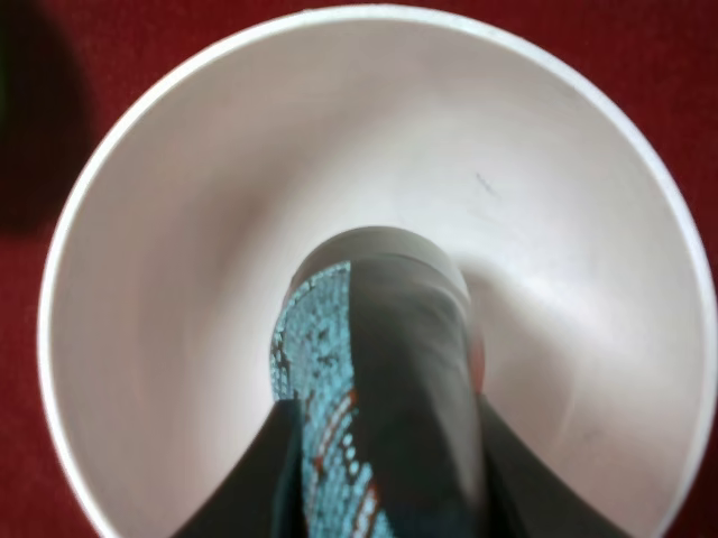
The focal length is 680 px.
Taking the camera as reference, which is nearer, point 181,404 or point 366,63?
point 366,63

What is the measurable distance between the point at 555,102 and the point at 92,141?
0.502ft

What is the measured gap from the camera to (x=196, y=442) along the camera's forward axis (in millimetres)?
196

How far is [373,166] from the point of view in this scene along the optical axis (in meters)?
0.212

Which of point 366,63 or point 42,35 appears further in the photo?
point 42,35

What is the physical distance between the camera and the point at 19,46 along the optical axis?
0.229 m

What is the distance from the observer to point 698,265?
0.154 metres

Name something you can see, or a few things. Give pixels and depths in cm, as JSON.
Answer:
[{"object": "bowl", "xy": [167, 279], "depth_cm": 19.0}]

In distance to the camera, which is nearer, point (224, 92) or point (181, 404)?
point (224, 92)

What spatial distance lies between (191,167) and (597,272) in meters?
0.111

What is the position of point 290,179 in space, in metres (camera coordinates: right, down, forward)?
(-0.022, -0.028, 0.209)

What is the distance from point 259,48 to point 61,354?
8.3cm

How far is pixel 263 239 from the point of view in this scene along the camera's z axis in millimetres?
217

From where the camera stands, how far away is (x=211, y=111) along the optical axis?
6.53 inches

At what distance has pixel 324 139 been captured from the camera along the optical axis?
20.1 centimetres

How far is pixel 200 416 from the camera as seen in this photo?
0.658 feet

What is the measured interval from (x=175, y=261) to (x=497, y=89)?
0.321 feet

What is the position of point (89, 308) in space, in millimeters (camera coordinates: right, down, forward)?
(-66, 9, 166)
